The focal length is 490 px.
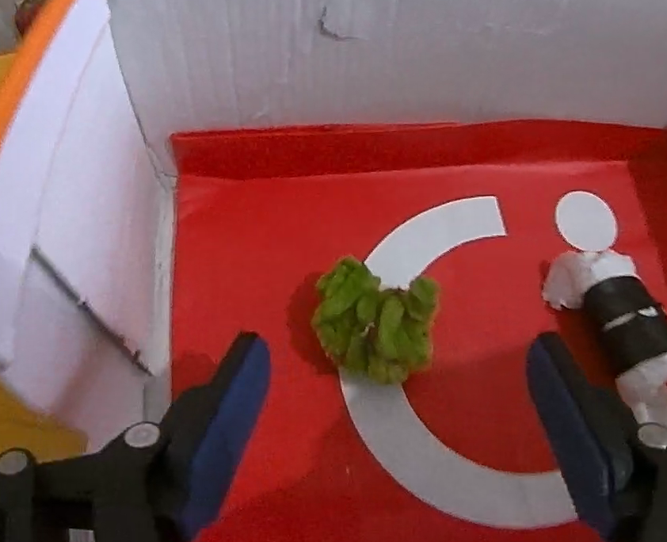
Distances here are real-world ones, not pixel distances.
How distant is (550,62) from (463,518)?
170mm

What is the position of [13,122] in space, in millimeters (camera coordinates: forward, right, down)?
(77, -64, -26)

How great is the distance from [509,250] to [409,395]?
0.246 feet

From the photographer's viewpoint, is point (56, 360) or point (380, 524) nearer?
point (56, 360)

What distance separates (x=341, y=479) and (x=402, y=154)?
0.129 m

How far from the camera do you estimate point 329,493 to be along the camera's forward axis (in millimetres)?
148

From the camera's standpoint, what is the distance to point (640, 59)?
0.156m

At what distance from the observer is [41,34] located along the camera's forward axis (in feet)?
0.284

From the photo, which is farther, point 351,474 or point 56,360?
point 351,474

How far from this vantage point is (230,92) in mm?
162

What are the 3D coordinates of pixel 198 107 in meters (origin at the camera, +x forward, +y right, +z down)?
(0.166, -0.051, -0.058)

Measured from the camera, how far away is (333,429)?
0.158 meters

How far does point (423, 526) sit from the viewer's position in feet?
0.467

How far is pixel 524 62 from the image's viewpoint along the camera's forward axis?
0.161 metres

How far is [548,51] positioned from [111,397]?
19.2cm

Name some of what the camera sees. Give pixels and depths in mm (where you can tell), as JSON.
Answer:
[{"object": "green leafy toy", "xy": [378, 325], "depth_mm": 148}, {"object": "open cardboard box", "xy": [421, 16], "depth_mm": 143}, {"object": "black band", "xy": [623, 313]}]

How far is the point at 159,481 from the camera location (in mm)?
75

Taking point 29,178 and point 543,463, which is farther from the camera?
point 543,463
